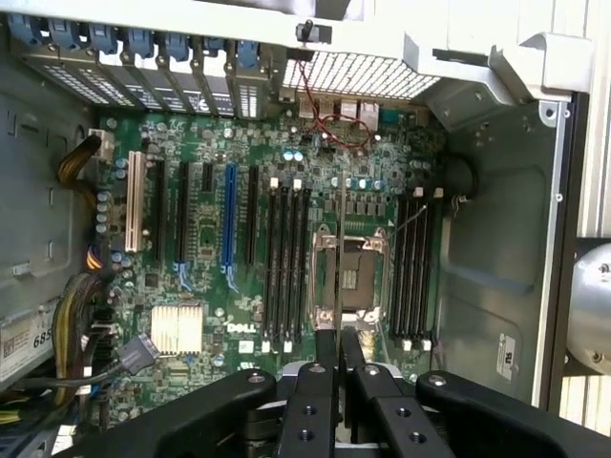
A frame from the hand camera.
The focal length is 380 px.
Q: What's the z-distance of the point at (x=137, y=325) from the camera, in cm? No need to be exact. Answer in JSON.
A: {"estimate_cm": 34}
Q: Work out how far the point at (x=496, y=140) is from the camera's viewpoint. In cm, please. No need to be exact. Answer in JSON.
A: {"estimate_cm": 29}
Q: Tell me if the point at (x=527, y=252) is beyond 20 cm from the camera. Answer in JSON.
A: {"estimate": true}
Q: Give me the range from the camera to the point at (x=389, y=339). In cm, please. No need to be exact. Answer in JSON.
A: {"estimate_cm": 38}
